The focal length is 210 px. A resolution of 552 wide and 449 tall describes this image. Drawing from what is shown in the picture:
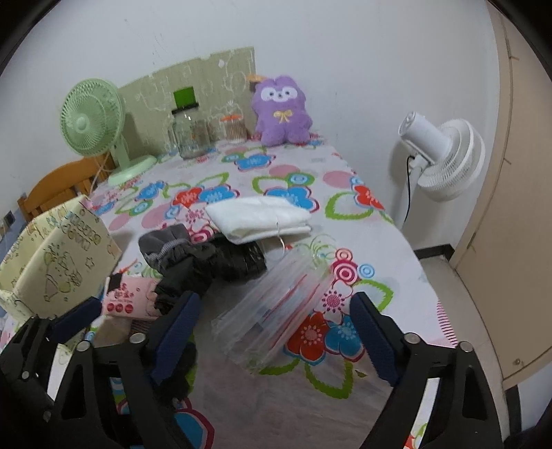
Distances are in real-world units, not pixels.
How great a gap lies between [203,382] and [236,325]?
0.053 metres

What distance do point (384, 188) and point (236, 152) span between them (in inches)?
22.69

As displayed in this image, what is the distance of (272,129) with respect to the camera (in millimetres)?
452

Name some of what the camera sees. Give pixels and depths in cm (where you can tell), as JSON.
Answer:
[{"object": "purple plush toy", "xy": [279, 112], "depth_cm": 44.0}, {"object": "yellow fabric bin", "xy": [52, 263]}, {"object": "crumpled black bag", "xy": [221, 264], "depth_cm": 15.9}, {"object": "white floor fan", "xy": [445, 155], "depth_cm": 42.2}, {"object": "pink tissue pack", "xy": [128, 299], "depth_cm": 15.1}, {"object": "folded white cloth", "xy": [259, 218], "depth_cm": 17.8}]

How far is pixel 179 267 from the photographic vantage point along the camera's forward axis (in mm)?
155

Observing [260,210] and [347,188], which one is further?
[347,188]

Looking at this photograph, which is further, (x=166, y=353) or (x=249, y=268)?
(x=249, y=268)

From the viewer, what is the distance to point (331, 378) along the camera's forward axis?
117 mm

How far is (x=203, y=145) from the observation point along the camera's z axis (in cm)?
48.3

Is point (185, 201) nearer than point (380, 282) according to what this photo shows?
No

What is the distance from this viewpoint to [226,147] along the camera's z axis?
1.723 feet

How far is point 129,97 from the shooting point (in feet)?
1.494

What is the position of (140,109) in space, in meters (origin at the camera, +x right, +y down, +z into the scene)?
(-0.428, -0.409, 0.492)

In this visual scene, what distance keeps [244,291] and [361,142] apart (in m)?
0.648

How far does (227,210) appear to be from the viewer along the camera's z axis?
0.606 feet

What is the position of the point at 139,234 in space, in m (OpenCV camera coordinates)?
(-0.197, -0.004, 0.266)

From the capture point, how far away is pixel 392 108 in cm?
52.7

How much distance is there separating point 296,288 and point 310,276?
0.017 meters
